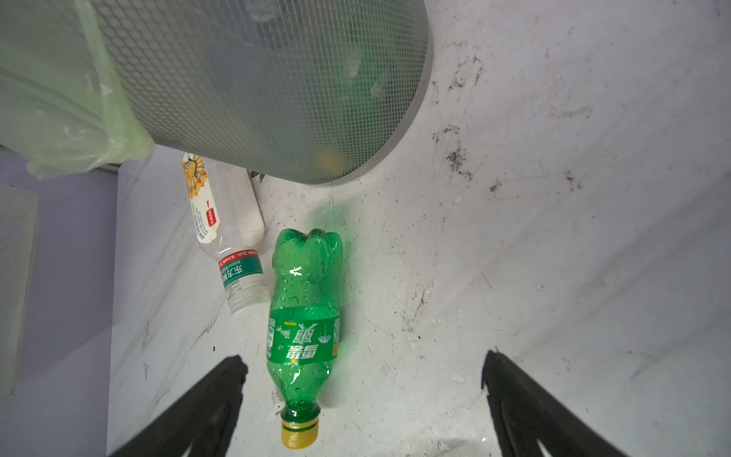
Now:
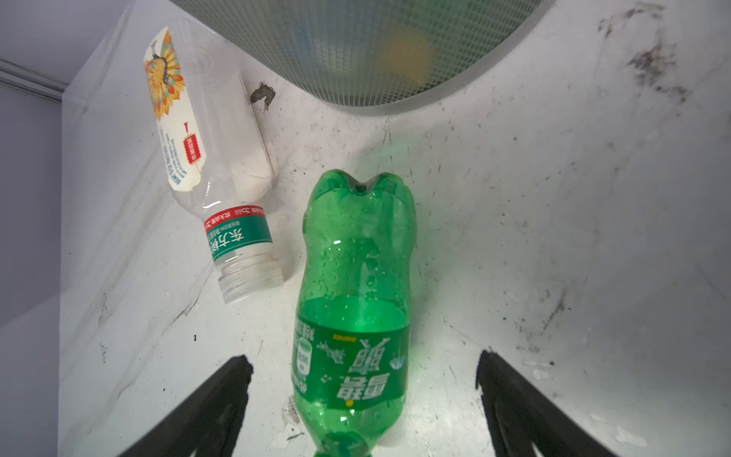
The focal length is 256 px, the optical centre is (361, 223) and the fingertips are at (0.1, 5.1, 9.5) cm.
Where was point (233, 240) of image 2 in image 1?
[236, 273]
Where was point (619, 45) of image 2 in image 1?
[442, 148]
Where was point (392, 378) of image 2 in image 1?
[321, 348]
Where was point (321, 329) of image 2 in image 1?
[278, 319]
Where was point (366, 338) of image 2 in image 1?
[302, 323]
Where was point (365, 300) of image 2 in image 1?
[304, 303]
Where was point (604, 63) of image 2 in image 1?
[435, 157]
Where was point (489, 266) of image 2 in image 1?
[386, 280]
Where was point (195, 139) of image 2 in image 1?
[213, 211]
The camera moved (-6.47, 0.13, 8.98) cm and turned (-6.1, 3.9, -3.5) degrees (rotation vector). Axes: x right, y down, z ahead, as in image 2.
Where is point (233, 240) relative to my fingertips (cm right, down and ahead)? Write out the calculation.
Same point in image 1: (236, 273)
Lens distortion: small
With the camera's turn undone = (236, 273) rotated by (6.1, -3.9, 3.5) degrees = (213, 238)
Parallax in x = 213 - 233 = -20 px
Pixels from centre = 213 - 361 = -148 px
Depth = (focal length · move right - pixels from centre · move ahead) / parallax = (256 · (-6.47) - (-148) · 8.98) / (-20) = (-1656.32 - (-1329.04)) / (-20) = -327.28 / (-20) = 16.4 cm
Right of the camera = (x - centre x) · depth / focal length = (233 - 361) · 16.4 / 256 = -8.2 cm
Down from the camera = (y - centre y) · depth / focal length = (240 - 223) · 16.4 / 256 = 1.1 cm
Offset = (right, down, depth) - fingertips = (-8.2, 1.1, 16.4) - (0.1, 5.1, 9.5) = (-8.3, -4.0, 6.9) cm
Would closing now pinch that exact spot? no
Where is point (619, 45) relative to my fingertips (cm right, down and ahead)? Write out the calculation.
Same point in image 1: (442, 148)
Lens distortion: small
With the camera's turn undone = (442, 148) rotated by (6.1, -3.9, 3.5) degrees = (431, 124)
Parallax in x = 431 - 619 = -188 px
Pixels from centre = 431 - 361 = 70 px
Depth = (focal length · move right - pixels from centre · move ahead) / parallax = (256 · (-6.47) - 70 · 8.98) / (-188) = (-1656.32 - 628.6) / (-188) = -2284.92 / (-188) = 12.2 cm
Right of the camera ≈ 12.3 cm
Down from the camera ≈ -7.9 cm
Offset = (right, down, depth) - fingertips = (12.3, -7.9, 12.2) - (0.1, 5.1, 9.5) = (12.2, -13.0, 2.7) cm
Would closing now pinch that exact spot? no
